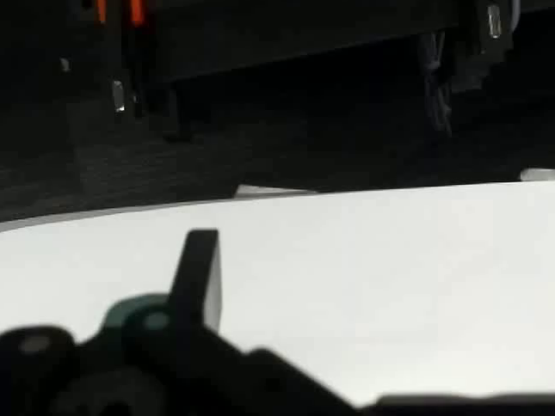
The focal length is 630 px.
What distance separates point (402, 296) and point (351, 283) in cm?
3.4

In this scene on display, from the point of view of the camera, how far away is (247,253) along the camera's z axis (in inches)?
16.20

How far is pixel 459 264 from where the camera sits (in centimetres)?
39.7

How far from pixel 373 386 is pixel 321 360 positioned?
0.040m

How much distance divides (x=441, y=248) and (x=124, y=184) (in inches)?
40.78

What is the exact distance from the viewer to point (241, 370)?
0.299ft

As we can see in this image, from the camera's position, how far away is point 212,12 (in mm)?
429

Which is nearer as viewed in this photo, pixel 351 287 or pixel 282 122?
pixel 351 287

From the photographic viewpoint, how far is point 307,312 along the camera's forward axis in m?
0.418

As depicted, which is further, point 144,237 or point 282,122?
point 282,122

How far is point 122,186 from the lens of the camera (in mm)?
1339

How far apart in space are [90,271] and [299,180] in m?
0.883

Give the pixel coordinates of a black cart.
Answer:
(252,3)

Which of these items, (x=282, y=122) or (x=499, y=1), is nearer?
(x=499, y=1)

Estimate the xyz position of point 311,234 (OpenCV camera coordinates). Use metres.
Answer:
(0.022, 0.017, 0.407)

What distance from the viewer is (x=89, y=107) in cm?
134.3

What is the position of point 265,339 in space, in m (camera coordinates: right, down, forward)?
(-0.008, 0.089, 0.422)

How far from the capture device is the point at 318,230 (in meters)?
0.406
